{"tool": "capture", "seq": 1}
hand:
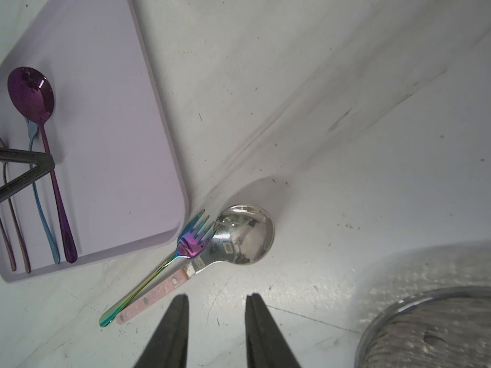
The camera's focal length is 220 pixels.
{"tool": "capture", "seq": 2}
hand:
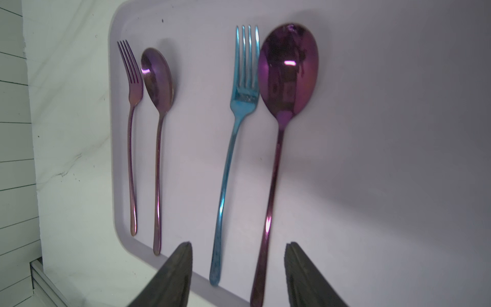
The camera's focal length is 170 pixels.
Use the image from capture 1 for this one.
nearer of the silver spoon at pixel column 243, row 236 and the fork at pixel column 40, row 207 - The silver spoon.
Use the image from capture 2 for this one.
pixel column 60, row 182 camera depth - 318 mm.
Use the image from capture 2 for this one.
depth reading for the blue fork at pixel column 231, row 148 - 149 mm.
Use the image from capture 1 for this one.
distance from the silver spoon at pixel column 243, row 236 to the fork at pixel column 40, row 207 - 293 mm.
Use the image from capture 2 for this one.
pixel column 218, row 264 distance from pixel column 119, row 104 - 214 mm.
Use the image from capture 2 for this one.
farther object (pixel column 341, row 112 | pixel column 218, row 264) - Pixel column 218, row 264.
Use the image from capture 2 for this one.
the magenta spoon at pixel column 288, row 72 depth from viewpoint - 108 mm.
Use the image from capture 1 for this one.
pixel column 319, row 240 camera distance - 157 mm.
